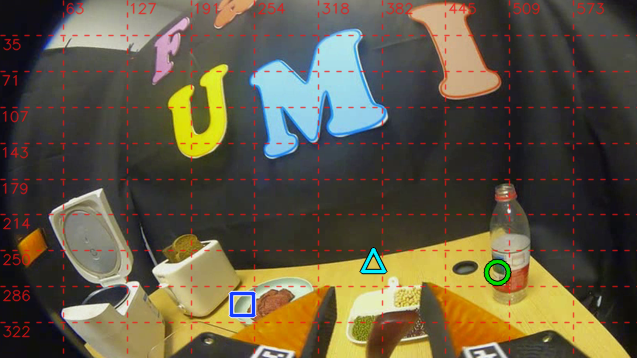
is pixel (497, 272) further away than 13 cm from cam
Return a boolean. True
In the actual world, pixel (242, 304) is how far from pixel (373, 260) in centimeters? About 35.7 cm.
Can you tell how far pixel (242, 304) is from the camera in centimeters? About 51.2 cm.
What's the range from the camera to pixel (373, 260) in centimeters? About 58.8 cm.
